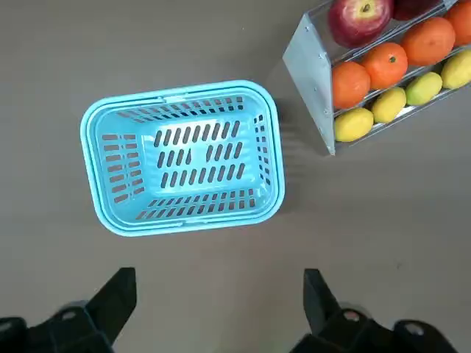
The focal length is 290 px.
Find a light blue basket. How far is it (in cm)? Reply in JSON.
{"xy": [180, 159], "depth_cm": 64.3}
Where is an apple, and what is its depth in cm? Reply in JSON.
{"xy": [409, 11], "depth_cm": 37.8}
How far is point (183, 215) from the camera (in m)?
0.516
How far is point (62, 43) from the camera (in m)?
0.615
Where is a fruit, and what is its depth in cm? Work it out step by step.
Position in the image: (357, 21)
Endpoints: (329, 23), (386, 23)
Size in the image = 386 - 329 = 57 px
Real size ≈ 7.1 cm
Depth = focal length × real size / size in the image = 290 × 7.1 / 57 = 36.1 cm
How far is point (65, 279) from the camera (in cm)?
69.3
